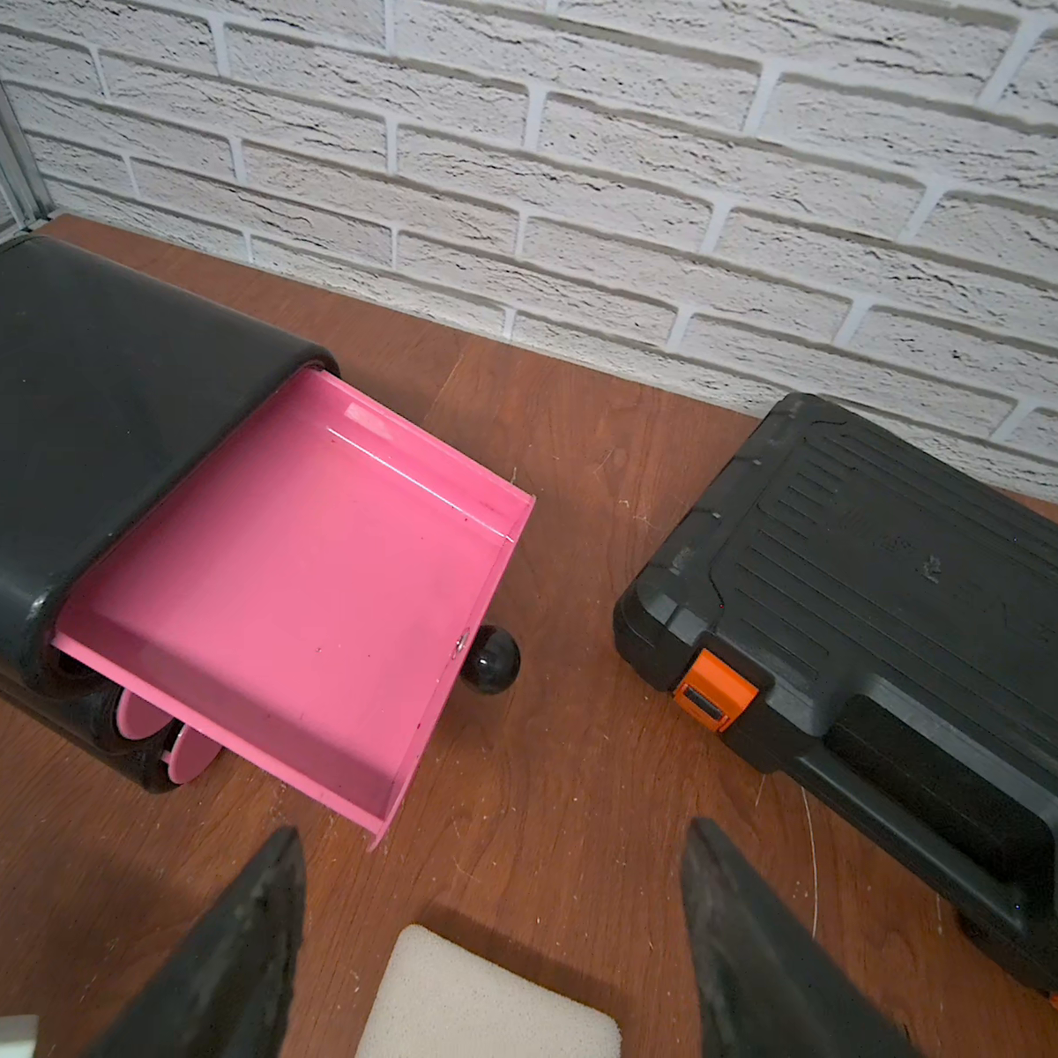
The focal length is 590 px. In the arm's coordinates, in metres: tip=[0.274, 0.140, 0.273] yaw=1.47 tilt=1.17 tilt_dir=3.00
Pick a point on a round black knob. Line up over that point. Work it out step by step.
Round black knob: at (494, 659)
Where the gripper would land: (451, 989)
Offset right in the image ≈ 0.010 m
Offset up in the image ≈ 0.109 m
Image right, in the arm's axes = (cos(yaw), sin(yaw)) = (cos(1.47), sin(1.47)) = (0.101, 0.995)
Image up, in the arm's axes = (-sin(yaw), cos(yaw)) = (-0.995, 0.101)
Move = offset right × image right + offset up × image up = 0.010 × (0.101, 0.995) + 0.109 × (-0.995, 0.101) = (-0.107, 0.021) m
Goal = tip + move = (0.274, 0.140) + (-0.107, 0.021) = (0.167, 0.161) m
Distance to move = √((-0.107)² + 0.021²) = 0.109 m
Lined up to begin with (within 0.02 m)? 0.109 ≥ 0.02, so no
